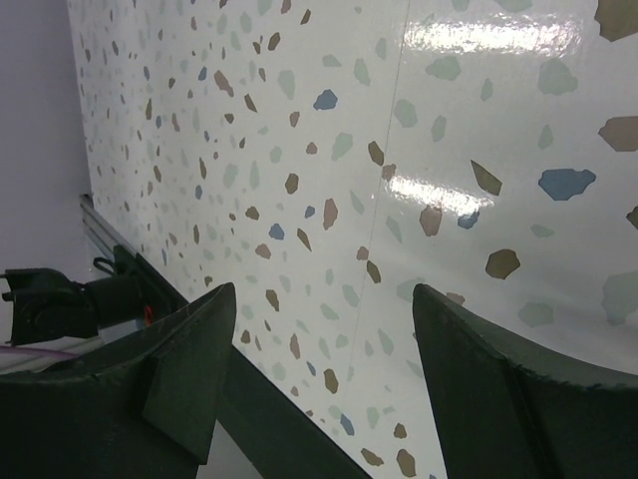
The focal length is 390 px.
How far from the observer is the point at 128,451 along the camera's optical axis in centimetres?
7.0

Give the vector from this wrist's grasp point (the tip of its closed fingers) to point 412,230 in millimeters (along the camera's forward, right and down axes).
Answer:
(52, 45, -26)

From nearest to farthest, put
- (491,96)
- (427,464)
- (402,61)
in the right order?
(491,96) < (402,61) < (427,464)

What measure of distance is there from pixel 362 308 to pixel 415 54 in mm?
142

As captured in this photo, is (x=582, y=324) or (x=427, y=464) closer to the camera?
(x=582, y=324)

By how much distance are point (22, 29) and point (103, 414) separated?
71.6 centimetres

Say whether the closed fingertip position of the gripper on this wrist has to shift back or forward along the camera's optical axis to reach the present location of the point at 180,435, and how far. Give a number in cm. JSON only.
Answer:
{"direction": "back", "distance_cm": 5.6}

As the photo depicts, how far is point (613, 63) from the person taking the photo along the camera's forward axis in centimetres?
12.9

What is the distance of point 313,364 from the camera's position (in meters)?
0.29

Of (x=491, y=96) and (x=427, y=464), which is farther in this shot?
(x=427, y=464)

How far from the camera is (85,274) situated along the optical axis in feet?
2.44

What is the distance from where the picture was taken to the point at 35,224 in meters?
0.66

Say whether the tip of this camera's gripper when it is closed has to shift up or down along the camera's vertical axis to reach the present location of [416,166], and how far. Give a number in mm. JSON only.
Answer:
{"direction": "up", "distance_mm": 57}

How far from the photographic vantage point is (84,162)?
67.0 cm

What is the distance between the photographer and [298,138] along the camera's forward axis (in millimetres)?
251

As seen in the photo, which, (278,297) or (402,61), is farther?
(278,297)

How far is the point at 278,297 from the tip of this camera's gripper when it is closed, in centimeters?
16.0

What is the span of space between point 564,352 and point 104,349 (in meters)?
0.17

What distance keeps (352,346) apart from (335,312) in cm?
2.4

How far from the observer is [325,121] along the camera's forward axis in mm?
230

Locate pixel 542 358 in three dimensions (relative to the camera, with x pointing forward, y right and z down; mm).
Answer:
(77, 43, 22)

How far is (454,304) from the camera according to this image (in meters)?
0.12

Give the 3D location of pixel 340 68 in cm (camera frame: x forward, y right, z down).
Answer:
(21.4, 0.7, -9.7)

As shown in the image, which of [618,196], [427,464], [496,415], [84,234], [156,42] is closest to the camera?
[496,415]

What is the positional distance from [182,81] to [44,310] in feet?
0.94

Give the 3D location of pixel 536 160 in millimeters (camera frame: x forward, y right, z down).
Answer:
(152, 82, -33)

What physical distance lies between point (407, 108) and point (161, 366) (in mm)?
159
